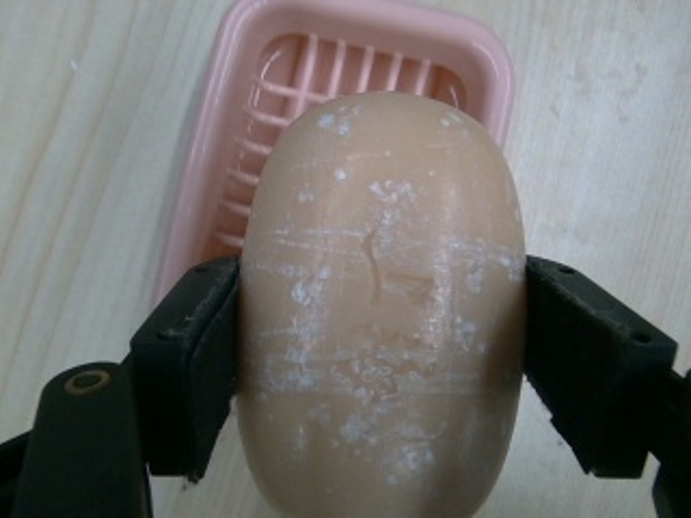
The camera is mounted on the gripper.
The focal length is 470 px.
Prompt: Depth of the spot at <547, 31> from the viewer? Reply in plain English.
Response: 16.4 cm from the camera.

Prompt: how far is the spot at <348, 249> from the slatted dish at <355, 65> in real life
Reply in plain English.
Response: Roughly 9.7 cm.

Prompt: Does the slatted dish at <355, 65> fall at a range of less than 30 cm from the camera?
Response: Yes.

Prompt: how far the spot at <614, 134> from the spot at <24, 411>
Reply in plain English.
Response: Just about 22.5 cm.

